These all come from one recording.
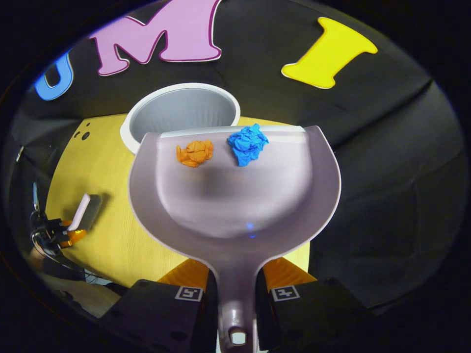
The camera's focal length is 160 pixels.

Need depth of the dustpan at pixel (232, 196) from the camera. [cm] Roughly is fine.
17 centimetres.
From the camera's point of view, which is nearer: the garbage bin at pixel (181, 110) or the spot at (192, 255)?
The spot at (192, 255).
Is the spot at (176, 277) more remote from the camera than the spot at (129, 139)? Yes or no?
No.
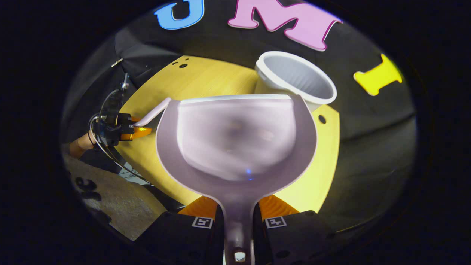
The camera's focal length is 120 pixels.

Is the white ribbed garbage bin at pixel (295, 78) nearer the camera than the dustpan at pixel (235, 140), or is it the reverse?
The dustpan.
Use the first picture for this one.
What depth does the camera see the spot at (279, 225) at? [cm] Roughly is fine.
15 centimetres.
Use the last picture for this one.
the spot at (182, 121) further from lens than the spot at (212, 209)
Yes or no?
Yes.
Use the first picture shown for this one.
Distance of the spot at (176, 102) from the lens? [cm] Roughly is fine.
34 centimetres.
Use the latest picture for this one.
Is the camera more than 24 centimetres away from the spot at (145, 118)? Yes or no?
Yes.
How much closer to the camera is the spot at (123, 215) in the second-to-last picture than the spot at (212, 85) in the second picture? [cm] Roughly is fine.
14 centimetres.
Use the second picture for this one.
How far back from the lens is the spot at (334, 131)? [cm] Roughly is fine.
45 centimetres.
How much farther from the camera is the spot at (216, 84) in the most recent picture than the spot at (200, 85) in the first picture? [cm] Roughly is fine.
23 centimetres.
